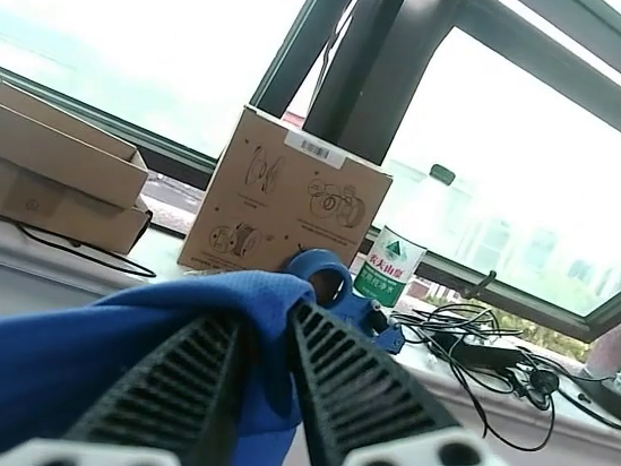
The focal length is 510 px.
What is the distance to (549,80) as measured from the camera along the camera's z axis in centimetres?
74.6

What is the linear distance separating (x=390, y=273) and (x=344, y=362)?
543 mm

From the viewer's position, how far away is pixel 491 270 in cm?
94.9

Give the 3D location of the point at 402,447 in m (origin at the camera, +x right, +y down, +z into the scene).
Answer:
(0.014, 0.032, 0.078)

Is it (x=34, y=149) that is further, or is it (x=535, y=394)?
(x=535, y=394)

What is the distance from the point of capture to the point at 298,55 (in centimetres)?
70.9

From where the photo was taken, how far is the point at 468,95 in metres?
0.799

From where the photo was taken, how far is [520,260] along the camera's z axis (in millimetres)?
957

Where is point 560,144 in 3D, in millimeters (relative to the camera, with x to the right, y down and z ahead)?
(431, -153, 877)

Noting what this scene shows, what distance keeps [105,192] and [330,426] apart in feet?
1.475

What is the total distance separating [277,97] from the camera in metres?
0.726

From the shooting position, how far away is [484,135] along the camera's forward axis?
837 millimetres

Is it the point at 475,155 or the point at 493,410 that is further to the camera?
the point at 475,155

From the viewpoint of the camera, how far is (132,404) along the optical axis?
88 millimetres

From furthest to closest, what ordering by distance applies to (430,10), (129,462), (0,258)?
(430,10), (0,258), (129,462)

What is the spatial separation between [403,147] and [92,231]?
0.497 metres

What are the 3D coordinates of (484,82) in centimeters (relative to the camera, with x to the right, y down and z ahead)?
(27.3, -23.7, 79.4)

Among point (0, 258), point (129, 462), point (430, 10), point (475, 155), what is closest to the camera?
point (129, 462)

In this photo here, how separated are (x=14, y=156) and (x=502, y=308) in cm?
85.3

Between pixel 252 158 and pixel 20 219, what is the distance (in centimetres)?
22.7

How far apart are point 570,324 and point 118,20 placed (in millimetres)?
974

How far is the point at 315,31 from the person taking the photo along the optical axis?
69.8 cm

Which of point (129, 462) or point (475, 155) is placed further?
point (475, 155)
